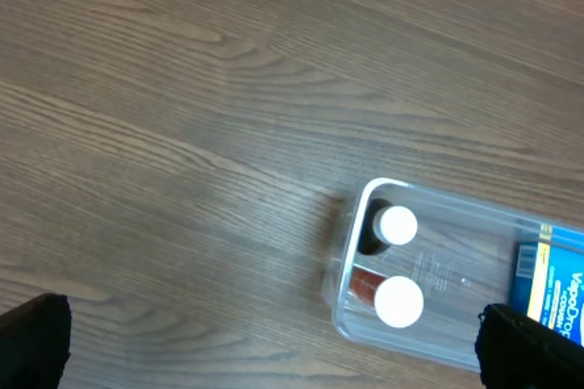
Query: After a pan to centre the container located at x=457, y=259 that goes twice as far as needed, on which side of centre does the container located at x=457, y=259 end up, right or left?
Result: Left
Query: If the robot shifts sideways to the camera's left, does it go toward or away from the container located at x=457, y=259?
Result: Away from
